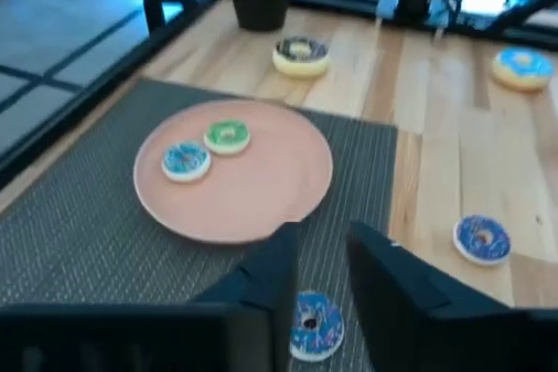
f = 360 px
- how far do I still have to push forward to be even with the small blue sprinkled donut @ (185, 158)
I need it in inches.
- 10.0 inches.
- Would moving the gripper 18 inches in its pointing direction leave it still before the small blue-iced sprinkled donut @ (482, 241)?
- No.
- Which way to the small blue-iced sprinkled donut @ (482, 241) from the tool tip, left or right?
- Right.
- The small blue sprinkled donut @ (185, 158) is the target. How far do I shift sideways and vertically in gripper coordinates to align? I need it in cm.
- 12.0 centimetres to the left / 5.1 centimetres down.
